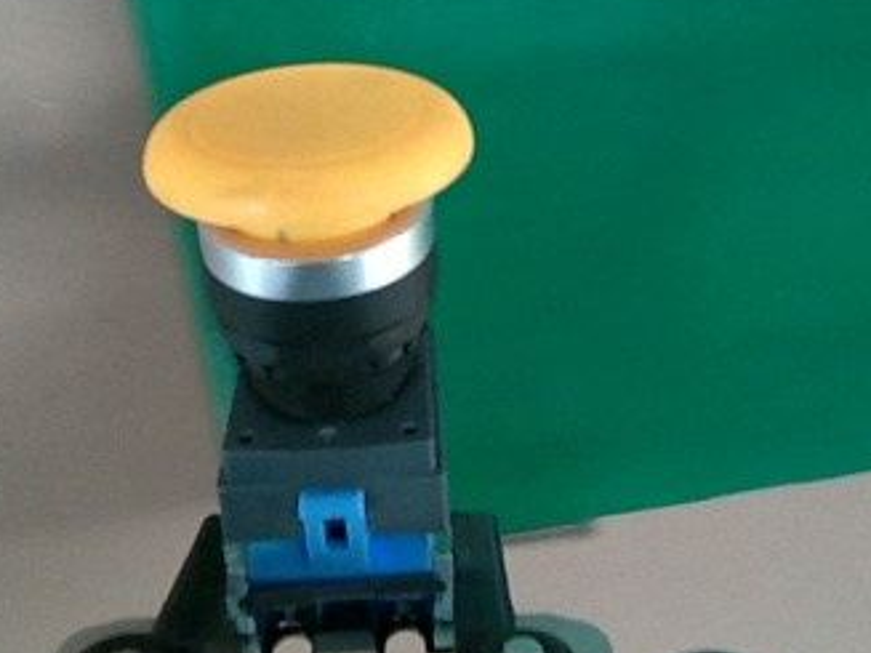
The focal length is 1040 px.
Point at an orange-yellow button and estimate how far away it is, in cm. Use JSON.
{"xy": [310, 153], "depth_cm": 10.9}
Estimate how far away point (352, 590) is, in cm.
12.1
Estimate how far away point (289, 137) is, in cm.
11.2
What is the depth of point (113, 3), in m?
0.260
